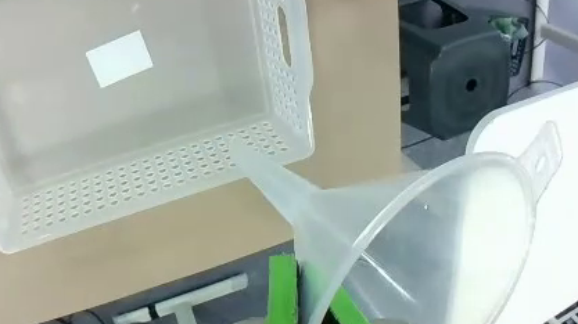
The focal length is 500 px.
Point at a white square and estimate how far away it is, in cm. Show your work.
Location: (124, 56)
Opposite edges: (93, 70), (146, 48)
Size in pixels = sqrt((146 - 93)^2 + (70 - 48)^2) = 57 px
True size ≈ 5.0 cm
Distance from the camera = focal length * true size / size in pixels = 500 * 5.0 / 57 = 43.9 cm
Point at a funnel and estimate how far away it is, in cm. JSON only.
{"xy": [426, 247], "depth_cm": 18.7}
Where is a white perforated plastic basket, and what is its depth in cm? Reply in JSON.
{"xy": [93, 79], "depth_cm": 40.9}
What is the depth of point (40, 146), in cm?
41.5
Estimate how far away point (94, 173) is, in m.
0.447
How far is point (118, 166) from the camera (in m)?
0.449
